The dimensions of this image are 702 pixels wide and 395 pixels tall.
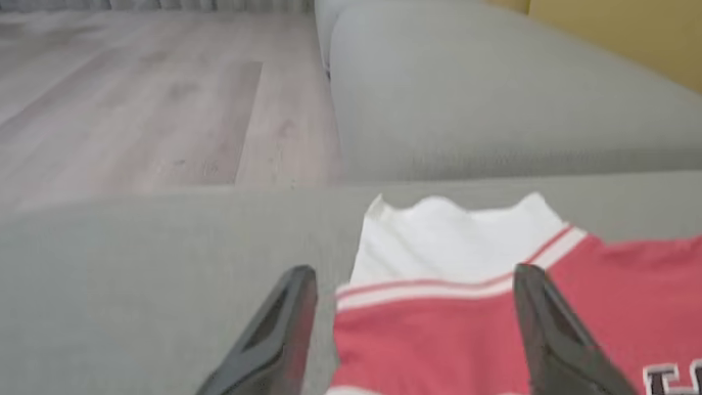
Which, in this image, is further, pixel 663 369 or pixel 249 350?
pixel 663 369

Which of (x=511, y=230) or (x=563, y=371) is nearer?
(x=563, y=371)

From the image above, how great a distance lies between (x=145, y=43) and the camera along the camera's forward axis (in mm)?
2592

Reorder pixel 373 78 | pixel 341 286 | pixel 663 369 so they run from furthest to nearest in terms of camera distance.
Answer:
pixel 373 78
pixel 341 286
pixel 663 369

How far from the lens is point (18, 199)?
1192 mm

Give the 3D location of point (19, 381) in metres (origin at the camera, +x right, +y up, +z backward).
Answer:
(-0.154, -0.086, -0.241)

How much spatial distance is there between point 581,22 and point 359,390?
1.29 m

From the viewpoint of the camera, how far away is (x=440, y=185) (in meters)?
0.42

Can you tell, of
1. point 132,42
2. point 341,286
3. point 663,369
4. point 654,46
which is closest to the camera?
point 663,369

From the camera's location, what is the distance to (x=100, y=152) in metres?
1.43

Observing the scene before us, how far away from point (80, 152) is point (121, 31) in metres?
1.72

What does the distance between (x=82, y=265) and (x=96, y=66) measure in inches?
85.30

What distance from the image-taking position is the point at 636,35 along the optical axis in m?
1.00

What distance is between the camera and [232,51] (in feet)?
8.14

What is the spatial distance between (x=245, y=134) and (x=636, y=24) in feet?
3.48

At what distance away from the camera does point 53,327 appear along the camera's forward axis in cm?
27.3

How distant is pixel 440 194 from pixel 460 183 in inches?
1.22

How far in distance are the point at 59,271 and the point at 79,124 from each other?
146.3 centimetres

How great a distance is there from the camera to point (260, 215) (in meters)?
0.38

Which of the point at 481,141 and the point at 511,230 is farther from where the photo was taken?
the point at 481,141

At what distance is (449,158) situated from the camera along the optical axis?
57.5cm

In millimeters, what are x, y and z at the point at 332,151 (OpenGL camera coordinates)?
(-48, 126, -1434)

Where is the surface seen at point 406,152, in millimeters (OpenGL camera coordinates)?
(67, 53, -608)
